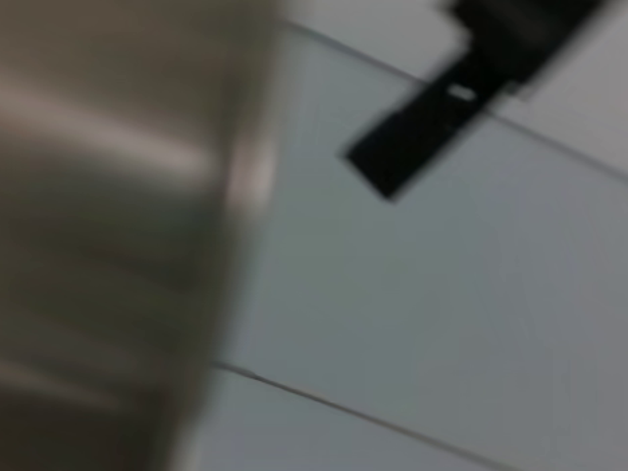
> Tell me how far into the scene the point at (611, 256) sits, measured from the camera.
Roughly 67.4cm
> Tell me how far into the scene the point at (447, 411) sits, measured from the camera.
Roughly 58.6cm
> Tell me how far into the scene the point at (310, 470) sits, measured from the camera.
Roughly 52.0cm
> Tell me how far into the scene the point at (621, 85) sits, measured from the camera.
Roughly 65.8cm
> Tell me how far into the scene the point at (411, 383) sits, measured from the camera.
Roughly 58.7cm
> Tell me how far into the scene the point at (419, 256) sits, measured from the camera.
Roughly 64.5cm
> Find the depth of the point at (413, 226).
Roughly 65.1cm
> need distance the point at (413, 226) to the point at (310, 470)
Roughly 22.1cm
